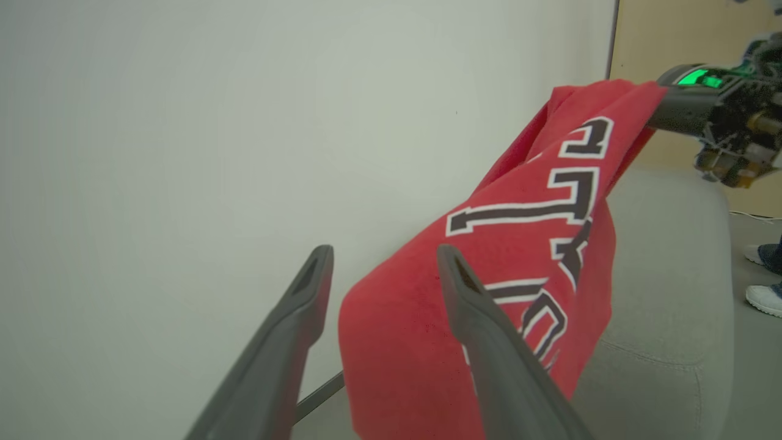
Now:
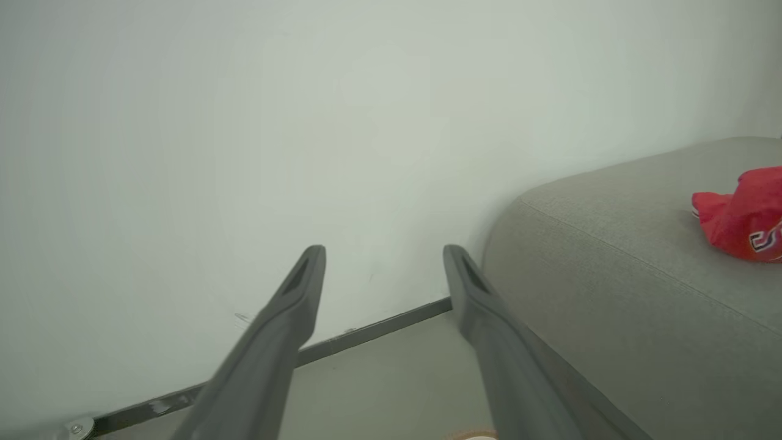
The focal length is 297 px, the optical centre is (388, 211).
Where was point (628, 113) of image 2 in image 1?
[475, 165]
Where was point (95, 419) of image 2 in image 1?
out of view
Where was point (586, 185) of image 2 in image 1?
hidden
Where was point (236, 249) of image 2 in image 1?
[96, 385]
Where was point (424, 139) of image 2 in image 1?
[302, 221]
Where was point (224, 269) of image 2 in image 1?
[84, 412]
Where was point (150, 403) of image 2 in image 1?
out of view
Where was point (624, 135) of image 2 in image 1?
[476, 182]
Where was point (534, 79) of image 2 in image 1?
[393, 153]
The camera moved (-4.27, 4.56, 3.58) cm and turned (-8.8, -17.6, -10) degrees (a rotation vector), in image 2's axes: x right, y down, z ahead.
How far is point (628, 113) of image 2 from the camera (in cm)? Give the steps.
Match in image 1: (475, 165)
Lens distortion: too large to triangulate
Depth ~ 67.7 cm
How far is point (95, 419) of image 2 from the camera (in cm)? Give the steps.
Match in image 1: out of view, so can't triangulate
Depth ~ 48.5 cm
